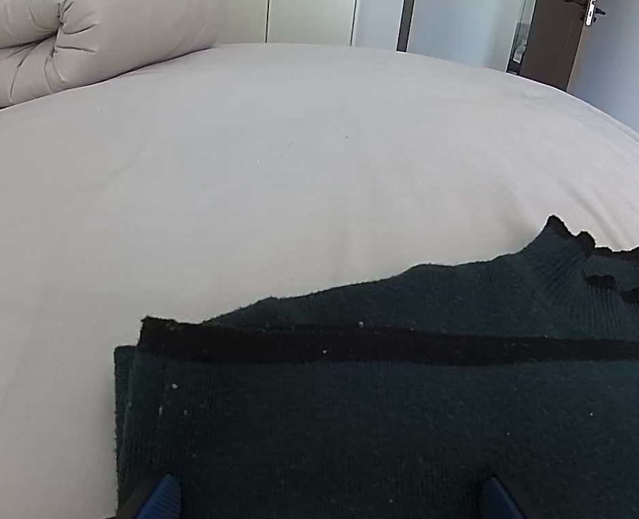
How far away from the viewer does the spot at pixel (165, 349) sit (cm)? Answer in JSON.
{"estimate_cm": 12.8}
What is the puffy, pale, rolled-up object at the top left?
It looks like a rolled-up duvet.
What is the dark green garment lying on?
It is lying on a bed with a plain pale sheet.
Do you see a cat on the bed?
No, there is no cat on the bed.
